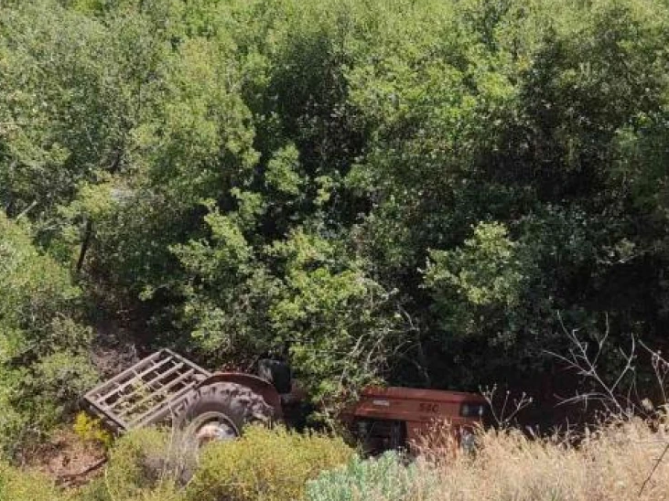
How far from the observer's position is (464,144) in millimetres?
11916

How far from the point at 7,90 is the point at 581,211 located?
9.38 m

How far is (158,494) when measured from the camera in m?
8.40

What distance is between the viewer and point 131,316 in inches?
658

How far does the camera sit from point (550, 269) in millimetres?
10524

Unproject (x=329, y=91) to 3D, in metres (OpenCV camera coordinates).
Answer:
(-0.10, -2.94, 14.39)

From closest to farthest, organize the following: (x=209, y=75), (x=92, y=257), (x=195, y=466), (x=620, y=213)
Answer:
(x=195, y=466)
(x=620, y=213)
(x=209, y=75)
(x=92, y=257)

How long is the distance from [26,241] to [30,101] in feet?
8.05

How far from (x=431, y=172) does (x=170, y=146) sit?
5230mm

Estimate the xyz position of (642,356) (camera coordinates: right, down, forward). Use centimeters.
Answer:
(419, 144, 1064)

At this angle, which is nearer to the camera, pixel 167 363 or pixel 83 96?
pixel 167 363

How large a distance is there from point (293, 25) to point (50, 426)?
27.8ft

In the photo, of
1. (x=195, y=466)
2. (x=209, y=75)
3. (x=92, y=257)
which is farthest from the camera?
(x=92, y=257)

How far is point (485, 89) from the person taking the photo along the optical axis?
1122 centimetres

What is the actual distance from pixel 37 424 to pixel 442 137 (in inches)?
333

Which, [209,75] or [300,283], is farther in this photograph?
[209,75]

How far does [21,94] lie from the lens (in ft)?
42.8

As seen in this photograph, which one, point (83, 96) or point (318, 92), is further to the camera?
point (83, 96)

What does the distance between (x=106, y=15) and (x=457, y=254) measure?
21033 mm

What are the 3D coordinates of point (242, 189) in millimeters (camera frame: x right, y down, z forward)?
(-1689, -1114, 14259)

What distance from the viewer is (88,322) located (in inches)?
612

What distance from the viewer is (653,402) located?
9932 mm

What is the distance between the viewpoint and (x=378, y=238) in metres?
12.1
